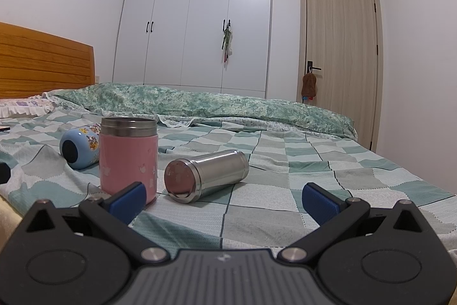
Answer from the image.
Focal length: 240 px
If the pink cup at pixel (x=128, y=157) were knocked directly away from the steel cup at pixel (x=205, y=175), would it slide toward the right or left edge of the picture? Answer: Left
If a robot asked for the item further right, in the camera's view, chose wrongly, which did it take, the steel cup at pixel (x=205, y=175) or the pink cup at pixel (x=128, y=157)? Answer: The pink cup
